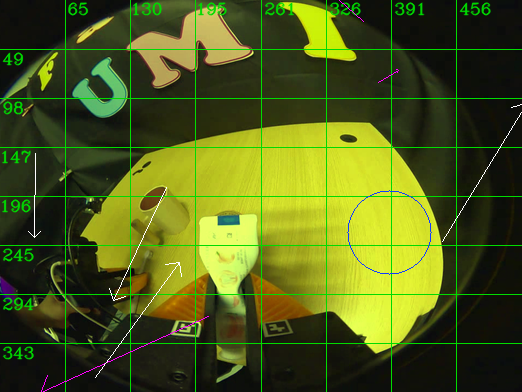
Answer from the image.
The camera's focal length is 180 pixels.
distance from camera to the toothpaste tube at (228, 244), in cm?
I'd estimate 12.1 centimetres.
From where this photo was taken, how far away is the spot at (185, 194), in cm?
The spot at (185, 194) sits about 45.1 centimetres away.
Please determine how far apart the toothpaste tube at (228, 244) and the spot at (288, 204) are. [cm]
That's roughly 23.5 centimetres.
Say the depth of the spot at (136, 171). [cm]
It's about 66.6 centimetres away.
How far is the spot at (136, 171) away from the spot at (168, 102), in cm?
Best guess: 40.8 centimetres.
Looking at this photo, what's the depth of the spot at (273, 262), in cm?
Depth: 26.0 centimetres.
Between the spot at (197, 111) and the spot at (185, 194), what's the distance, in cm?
Estimated: 37.3 centimetres.
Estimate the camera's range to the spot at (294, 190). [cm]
It's roughly 36.4 centimetres from the lens.
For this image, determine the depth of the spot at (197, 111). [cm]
Close to 55.3 centimetres.
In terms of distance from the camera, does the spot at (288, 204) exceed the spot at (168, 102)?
no
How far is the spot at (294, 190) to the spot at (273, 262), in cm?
They're about 17.5 centimetres apart.
